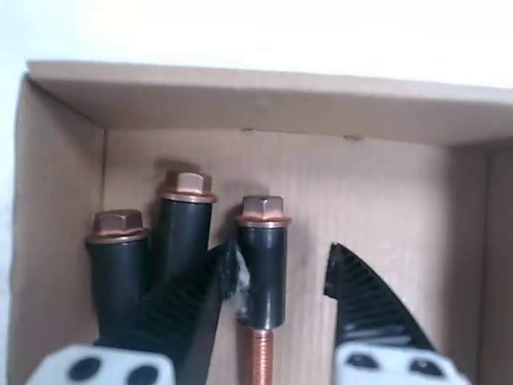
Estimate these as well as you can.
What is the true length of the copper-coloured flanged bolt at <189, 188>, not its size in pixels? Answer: 1.6 centimetres
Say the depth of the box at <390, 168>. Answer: 13.1 centimetres
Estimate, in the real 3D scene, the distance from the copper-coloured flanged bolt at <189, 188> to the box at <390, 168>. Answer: 7.2 centimetres
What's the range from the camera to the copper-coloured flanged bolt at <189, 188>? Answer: 11.9 centimetres
